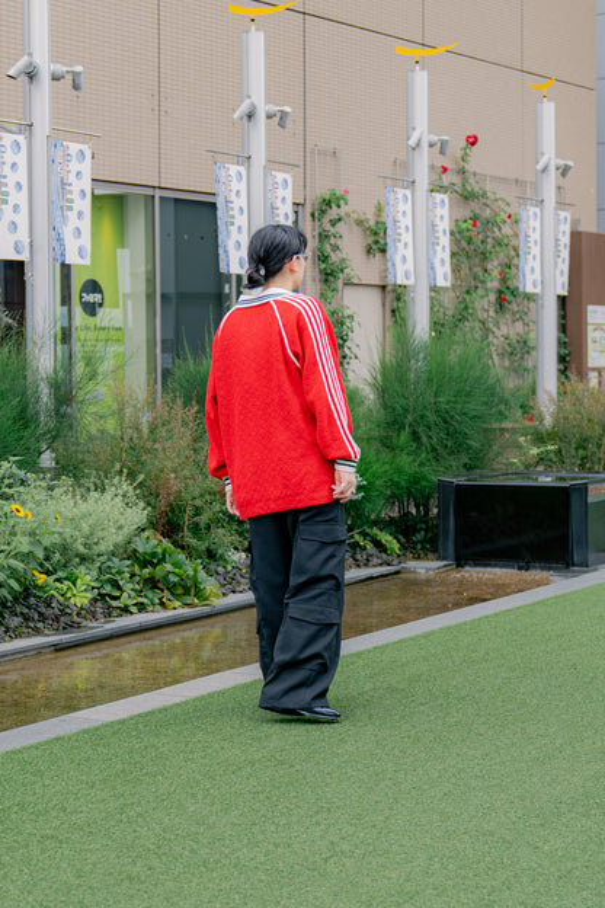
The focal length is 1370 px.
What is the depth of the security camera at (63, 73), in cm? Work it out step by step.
Edge pixels: (50, 77), (83, 77)
Real span: about 24.8 cm
Apparent span = 83 - 50 = 33 px
Distance = focal length * real span / apparent span = 1370 * 24.8 / 33 = 1029.6 cm
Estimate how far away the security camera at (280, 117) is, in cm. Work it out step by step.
Edge pixels: (265, 112), (291, 112)
Real span: about 25.5 cm
Apparent span = 291 - 265 = 26 px
Distance = focal length * real span / apparent span = 1370 * 25.5 / 26 = 1343.7 cm
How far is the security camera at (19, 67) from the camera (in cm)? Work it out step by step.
Edge pixels: (9, 78), (31, 56)
Real span: about 22.1 cm
Apparent span = sqrt((31 - 9)^2 + (78 - 56)^2) = 31 px
Distance = focal length * real span / apparent span = 1370 * 22.1 / 31 = 976.7 cm
